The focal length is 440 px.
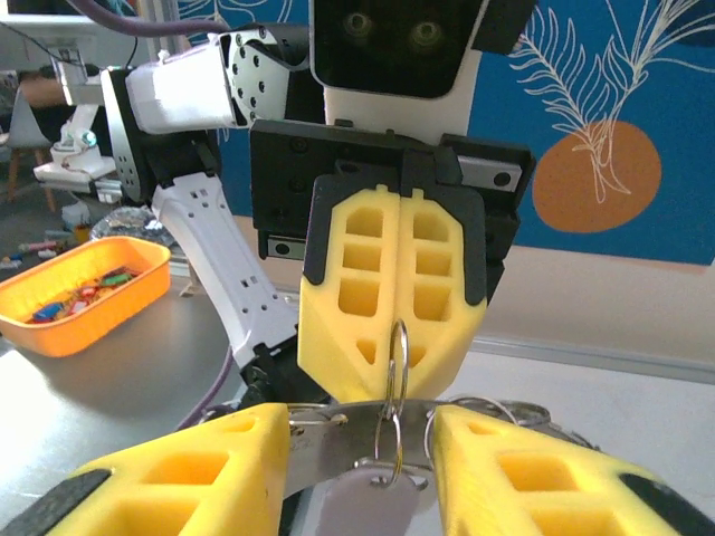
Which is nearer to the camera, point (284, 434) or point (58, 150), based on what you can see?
point (284, 434)

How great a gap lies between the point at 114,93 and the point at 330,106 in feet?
1.067

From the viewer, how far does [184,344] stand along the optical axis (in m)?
0.631

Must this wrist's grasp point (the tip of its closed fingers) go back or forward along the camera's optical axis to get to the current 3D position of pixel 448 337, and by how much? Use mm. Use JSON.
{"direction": "forward", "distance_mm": 17}

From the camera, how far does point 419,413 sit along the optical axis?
0.331 ft

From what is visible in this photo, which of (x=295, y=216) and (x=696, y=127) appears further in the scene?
(x=696, y=127)

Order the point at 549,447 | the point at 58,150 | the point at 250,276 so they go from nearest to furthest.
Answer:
1. the point at 549,447
2. the point at 250,276
3. the point at 58,150

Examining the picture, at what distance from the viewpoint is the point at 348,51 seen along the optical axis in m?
0.119

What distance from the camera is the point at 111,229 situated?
882 mm

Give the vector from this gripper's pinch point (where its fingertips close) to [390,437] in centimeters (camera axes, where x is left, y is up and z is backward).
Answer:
(-0.7, -0.6, -0.7)

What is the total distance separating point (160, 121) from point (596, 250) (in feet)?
1.959

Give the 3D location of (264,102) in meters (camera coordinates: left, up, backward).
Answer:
(0.052, 0.094, -0.248)

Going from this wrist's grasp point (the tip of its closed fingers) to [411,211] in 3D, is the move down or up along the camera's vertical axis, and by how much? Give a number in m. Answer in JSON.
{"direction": "up", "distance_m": 0.050}

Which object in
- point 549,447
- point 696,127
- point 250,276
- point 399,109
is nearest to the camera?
point 549,447

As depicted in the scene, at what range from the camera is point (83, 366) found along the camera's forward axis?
0.586 meters

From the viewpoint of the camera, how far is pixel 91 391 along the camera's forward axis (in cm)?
54.9

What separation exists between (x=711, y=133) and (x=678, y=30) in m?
0.135

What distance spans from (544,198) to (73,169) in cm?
113.1

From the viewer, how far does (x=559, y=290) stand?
0.688 meters

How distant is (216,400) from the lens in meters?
0.548

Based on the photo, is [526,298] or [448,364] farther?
[526,298]

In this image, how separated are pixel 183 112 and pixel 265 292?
17.7 centimetres

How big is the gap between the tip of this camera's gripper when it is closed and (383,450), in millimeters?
14

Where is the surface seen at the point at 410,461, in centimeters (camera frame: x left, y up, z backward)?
(-1.3, -4.5, -10.2)

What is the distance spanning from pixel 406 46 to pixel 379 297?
67mm

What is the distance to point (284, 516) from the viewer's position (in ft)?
1.374

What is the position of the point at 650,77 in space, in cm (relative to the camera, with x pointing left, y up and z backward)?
(-35.7, 23.0, -52.5)
